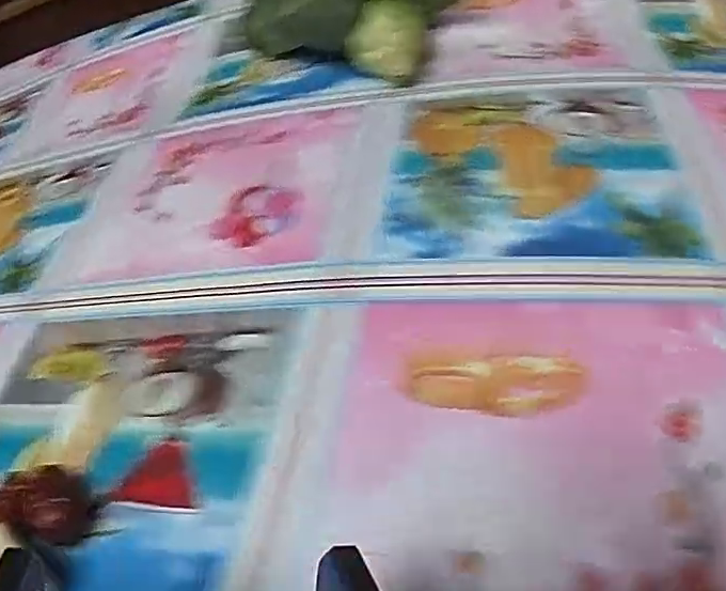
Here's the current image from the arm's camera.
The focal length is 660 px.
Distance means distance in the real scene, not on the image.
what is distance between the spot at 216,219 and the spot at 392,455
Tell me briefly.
They're about 148mm apart.
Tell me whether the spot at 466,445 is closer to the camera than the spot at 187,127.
yes
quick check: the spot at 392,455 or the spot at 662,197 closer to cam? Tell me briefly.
Should be the spot at 392,455.
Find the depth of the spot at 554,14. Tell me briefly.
359mm from the camera.
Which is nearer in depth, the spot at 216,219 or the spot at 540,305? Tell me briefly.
The spot at 540,305, by the look of it.
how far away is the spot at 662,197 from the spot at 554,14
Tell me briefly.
181mm or so.
